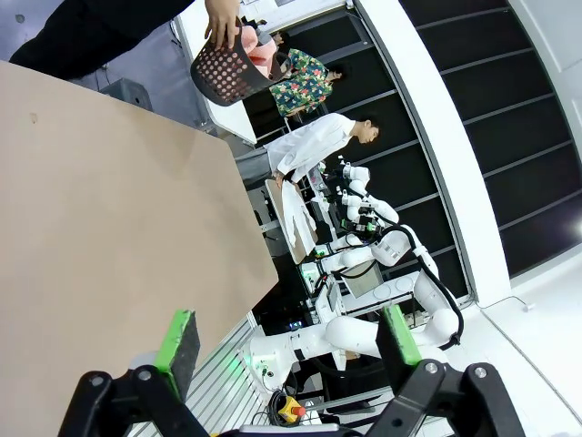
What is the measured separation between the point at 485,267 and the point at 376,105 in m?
2.563

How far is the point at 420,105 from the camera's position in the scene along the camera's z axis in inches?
144.12

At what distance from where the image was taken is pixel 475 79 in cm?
343.8

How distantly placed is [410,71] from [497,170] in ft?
5.458

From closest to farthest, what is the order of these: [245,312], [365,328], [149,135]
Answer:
[149,135], [245,312], [365,328]

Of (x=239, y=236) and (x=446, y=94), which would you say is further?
(x=446, y=94)

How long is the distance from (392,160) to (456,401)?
4.290m

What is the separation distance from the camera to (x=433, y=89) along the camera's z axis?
3588mm

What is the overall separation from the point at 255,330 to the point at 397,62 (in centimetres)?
370.4

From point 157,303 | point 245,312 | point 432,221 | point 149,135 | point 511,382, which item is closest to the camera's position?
point 157,303

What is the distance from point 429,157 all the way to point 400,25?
1.748m

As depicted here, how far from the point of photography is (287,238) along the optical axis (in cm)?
205.2

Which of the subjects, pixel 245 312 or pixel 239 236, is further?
pixel 239 236

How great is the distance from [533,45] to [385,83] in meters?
2.270

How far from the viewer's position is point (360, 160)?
4163mm

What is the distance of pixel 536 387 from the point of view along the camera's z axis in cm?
196.5

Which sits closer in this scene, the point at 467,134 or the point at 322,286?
the point at 322,286

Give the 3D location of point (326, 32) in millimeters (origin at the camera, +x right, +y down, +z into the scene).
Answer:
(482, -2515, 3831)

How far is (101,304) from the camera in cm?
42.8

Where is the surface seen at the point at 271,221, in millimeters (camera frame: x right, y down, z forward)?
(-128, -14, 2238)

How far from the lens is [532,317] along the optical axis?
2.935 metres

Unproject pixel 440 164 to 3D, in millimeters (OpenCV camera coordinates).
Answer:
(1848, -730, 3736)

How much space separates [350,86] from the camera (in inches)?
155.33
